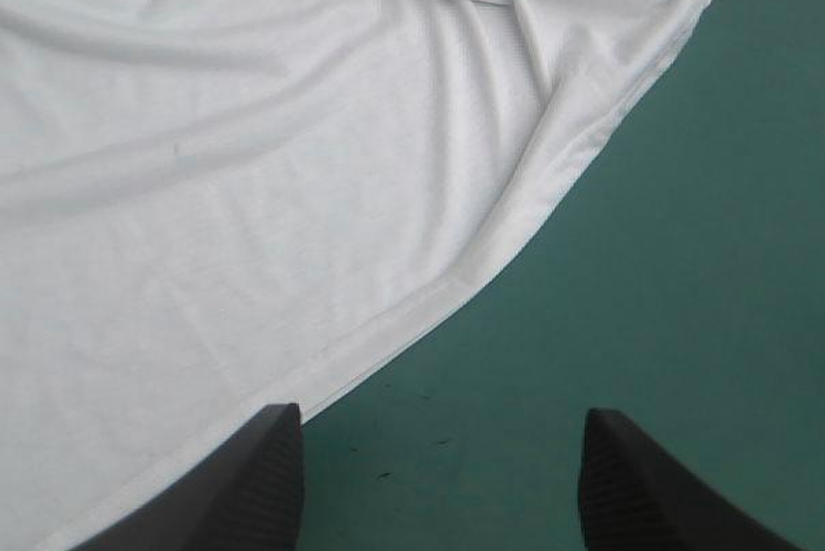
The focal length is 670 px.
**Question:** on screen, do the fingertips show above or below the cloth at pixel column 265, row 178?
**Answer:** below

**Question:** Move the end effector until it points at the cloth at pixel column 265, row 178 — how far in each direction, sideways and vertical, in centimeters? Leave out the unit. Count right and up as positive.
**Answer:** [-8.7, +0.0]

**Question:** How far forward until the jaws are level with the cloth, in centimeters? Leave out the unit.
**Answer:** 22.8

